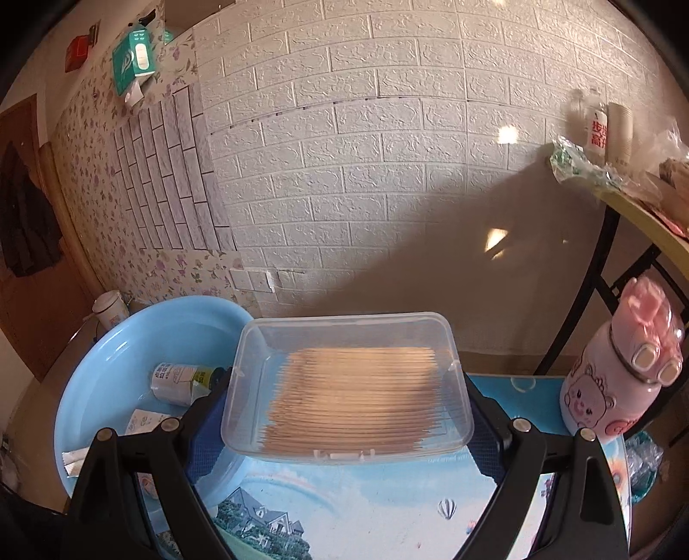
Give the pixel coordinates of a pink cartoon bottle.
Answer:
(620, 370)

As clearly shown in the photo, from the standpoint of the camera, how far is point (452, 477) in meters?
0.17

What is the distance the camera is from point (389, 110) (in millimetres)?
469

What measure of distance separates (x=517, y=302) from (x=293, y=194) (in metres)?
0.71

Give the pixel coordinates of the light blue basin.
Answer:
[111, 361]

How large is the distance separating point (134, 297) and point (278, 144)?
145.0 cm

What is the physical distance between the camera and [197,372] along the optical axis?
230mm

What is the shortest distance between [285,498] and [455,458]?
151mm

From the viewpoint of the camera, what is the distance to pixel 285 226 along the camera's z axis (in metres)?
0.73

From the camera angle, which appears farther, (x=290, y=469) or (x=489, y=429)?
(x=290, y=469)

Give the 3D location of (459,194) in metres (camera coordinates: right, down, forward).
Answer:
(0.267, -0.240, 0.546)

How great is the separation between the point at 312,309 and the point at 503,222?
657 mm

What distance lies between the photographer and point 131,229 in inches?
36.01

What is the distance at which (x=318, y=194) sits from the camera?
64.0cm

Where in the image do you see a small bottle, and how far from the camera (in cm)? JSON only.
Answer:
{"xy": [180, 381], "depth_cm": 22.3}

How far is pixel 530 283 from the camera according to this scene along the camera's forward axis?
62.0 cm

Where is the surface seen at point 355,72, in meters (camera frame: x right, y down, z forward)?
(0.021, -0.492, 0.423)

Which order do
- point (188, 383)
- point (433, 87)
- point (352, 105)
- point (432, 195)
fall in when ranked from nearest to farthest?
1. point (188, 383)
2. point (433, 87)
3. point (352, 105)
4. point (432, 195)

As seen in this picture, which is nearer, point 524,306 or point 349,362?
point 349,362

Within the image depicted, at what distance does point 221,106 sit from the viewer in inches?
20.56
